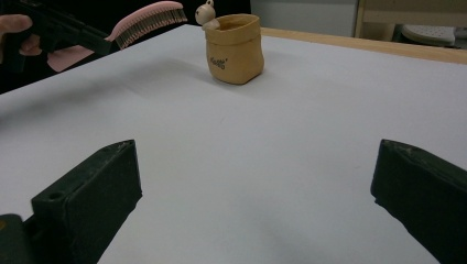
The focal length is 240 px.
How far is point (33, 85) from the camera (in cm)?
49.6
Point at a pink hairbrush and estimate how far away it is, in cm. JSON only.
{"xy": [161, 13], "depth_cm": 35.7}
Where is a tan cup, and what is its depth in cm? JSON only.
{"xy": [234, 52], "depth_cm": 30.9}
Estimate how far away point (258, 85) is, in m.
0.33
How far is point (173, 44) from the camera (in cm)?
55.3
